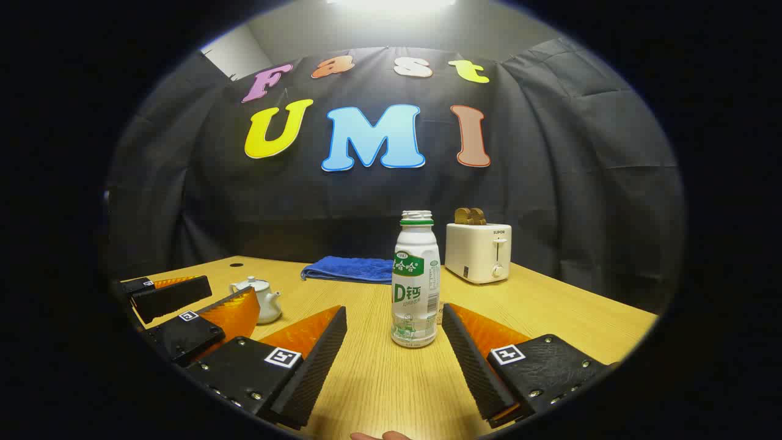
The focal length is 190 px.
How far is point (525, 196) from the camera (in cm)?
61.9
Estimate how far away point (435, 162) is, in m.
0.627
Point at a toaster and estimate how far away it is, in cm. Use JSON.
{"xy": [476, 242], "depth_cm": 43.6}
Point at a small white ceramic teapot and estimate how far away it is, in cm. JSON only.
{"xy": [270, 313], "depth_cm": 23.8}
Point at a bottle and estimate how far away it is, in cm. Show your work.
Pixel: (416, 252)
Endpoints: (392, 277), (439, 279)
Apparent span = √((439 − 392)² + (279 − 277)²) = 47 px
Actual span ≈ 5.4 cm
Distance = focal length × actual span ÷ apparent span = 190 × 5.4 ÷ 47 = 21.8 cm
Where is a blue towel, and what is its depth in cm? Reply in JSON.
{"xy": [340, 269], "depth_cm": 51.5}
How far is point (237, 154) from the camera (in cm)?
56.9
